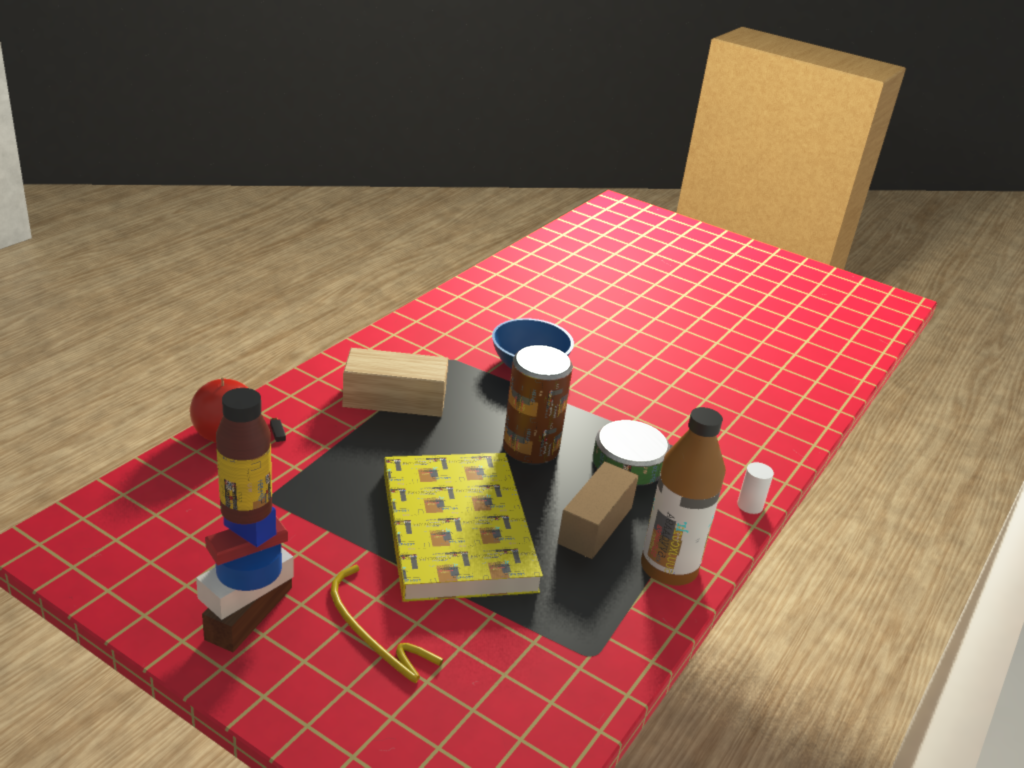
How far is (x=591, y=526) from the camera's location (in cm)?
104.0

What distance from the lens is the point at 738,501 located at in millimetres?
1158

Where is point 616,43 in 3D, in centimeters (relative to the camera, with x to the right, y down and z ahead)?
(38.2, -124.4, 381.9)

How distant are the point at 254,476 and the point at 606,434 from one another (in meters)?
0.47

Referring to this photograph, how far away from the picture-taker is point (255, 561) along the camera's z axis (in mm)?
895

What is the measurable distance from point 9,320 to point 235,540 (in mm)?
2317

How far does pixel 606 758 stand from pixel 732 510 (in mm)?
375

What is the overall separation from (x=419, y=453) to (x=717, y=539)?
0.34 m

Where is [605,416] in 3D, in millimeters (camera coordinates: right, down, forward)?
(115, 40, 1280)

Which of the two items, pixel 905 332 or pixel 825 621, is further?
pixel 825 621

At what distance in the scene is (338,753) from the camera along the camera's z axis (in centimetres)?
83.7

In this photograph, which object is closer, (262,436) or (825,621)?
(262,436)

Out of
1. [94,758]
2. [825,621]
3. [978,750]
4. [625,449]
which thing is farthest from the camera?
[825,621]

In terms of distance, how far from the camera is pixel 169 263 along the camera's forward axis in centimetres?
324.9

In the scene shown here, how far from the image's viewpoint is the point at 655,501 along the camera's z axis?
1.02m

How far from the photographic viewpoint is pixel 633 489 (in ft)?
3.65

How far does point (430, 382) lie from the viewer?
1.22 metres
